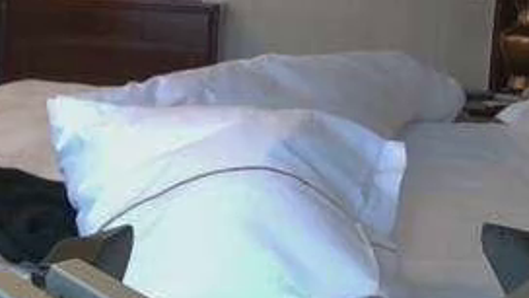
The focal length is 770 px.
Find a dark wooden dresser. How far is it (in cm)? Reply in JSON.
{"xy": [59, 36], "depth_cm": 379.3}
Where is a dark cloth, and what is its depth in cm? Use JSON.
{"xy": [2, 219], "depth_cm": 102.5}
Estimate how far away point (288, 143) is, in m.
0.89
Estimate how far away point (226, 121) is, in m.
0.93
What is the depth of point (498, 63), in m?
4.03
